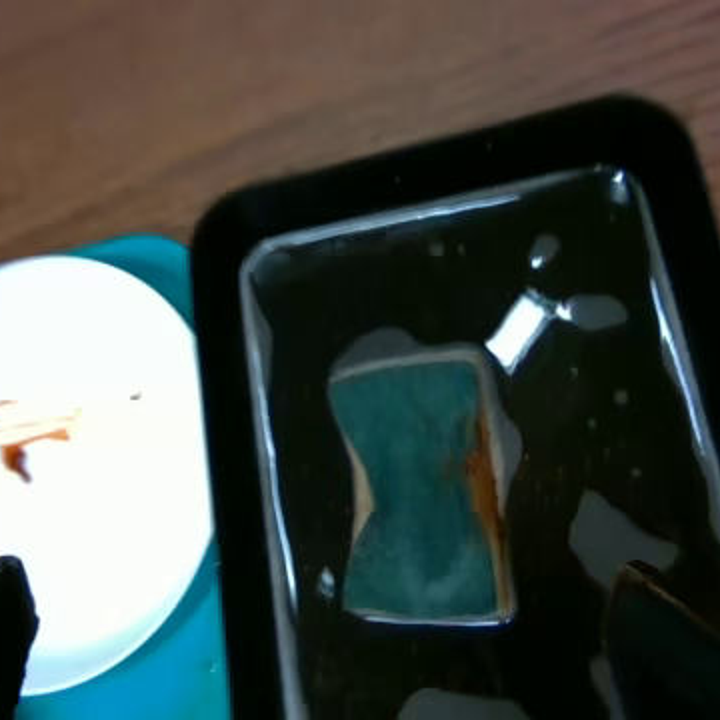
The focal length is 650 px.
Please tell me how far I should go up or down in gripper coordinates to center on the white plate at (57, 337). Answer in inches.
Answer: down 1.8
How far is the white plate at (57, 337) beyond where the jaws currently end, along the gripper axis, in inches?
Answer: 8.2
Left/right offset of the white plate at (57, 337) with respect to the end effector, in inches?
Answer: left 4.9
